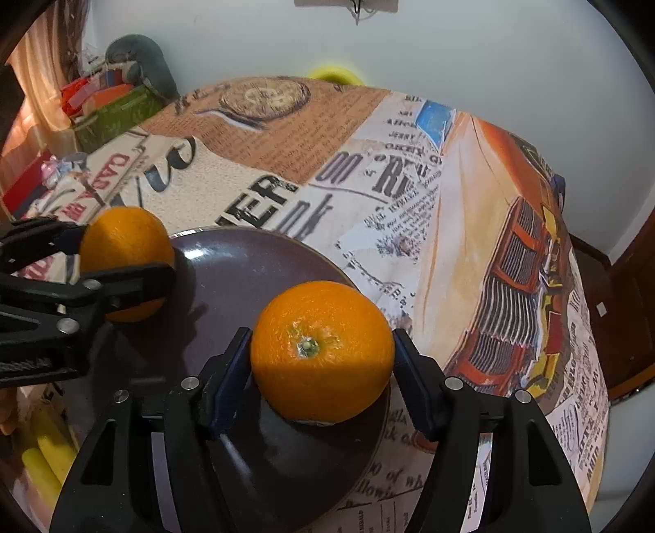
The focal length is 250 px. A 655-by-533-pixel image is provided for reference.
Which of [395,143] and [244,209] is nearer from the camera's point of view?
[244,209]

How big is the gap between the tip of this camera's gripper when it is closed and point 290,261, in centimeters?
5.4

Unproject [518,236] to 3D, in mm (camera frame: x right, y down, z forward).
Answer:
(180, -32, 175)

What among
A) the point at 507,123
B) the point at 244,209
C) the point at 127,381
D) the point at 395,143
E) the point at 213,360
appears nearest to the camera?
the point at 213,360

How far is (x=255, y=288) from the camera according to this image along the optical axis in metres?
0.148

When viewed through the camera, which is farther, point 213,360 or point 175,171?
point 175,171

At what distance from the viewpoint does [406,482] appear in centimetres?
8.8

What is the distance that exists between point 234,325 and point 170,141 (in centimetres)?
26.3

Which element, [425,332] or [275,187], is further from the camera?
[275,187]

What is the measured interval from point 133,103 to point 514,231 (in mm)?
1560

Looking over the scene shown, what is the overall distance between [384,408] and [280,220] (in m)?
0.154

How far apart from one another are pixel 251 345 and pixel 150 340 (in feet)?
0.262

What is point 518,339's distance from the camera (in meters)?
0.128

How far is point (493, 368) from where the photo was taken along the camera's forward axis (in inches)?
4.69

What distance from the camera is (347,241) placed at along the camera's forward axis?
0.179m

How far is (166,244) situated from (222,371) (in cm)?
8.1

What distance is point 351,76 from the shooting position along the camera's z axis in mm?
814

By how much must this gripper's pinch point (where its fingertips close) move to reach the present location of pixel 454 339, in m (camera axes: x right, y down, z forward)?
(0.079, 0.004, 0.003)

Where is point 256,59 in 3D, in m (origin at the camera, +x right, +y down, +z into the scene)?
(-0.289, -0.960, 0.819)

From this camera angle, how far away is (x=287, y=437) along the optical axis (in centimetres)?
10.2

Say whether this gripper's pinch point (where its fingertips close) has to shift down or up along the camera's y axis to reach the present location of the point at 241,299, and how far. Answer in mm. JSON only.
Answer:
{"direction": "up", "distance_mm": 20}

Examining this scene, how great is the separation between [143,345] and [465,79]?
1213 millimetres

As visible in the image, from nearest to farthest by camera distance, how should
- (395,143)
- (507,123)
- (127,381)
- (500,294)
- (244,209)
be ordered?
1. (127,381)
2. (500,294)
3. (244,209)
4. (395,143)
5. (507,123)

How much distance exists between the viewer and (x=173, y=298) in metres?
0.142

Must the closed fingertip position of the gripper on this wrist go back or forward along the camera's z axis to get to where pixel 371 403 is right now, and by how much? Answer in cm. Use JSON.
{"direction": "back", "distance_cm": 3.7}

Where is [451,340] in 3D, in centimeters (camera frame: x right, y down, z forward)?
(7.8, 4.0, 13.2)

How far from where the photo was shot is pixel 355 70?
0.801 m
